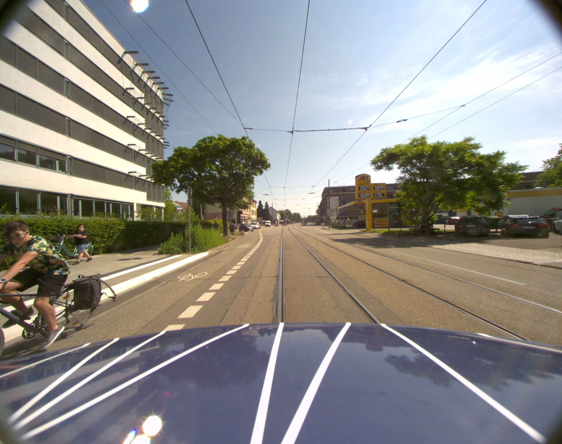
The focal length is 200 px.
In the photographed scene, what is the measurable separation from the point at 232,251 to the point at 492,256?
1290cm

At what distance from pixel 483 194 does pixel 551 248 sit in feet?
29.6

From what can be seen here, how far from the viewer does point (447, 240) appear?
1419 cm

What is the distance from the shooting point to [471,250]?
10492mm

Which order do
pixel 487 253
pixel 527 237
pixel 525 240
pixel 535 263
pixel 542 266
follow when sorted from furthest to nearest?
pixel 527 237
pixel 525 240
pixel 487 253
pixel 535 263
pixel 542 266

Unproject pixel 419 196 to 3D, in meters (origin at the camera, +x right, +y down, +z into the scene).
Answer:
(13.71, -2.81, 19.73)

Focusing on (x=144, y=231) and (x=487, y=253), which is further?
(x=144, y=231)

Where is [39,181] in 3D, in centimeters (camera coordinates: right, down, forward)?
(-1700, -301, 1381)

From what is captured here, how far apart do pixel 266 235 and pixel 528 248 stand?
2015 cm

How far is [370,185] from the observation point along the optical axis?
27.4 meters

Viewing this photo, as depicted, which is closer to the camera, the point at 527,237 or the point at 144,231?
the point at 144,231

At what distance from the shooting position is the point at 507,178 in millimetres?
16654

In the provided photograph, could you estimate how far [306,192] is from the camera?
148 feet

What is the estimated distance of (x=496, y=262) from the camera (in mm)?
7650

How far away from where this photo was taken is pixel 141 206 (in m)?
24.8

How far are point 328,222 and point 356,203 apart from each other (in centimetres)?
3468

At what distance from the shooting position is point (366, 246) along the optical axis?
1277 centimetres

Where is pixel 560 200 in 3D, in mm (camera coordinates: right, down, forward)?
(31158, -2672, 22116)

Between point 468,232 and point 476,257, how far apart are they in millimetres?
8347

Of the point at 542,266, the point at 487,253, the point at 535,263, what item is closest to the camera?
the point at 542,266

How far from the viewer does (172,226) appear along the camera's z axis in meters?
16.1

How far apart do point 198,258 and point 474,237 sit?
19.9m

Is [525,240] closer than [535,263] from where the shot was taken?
No
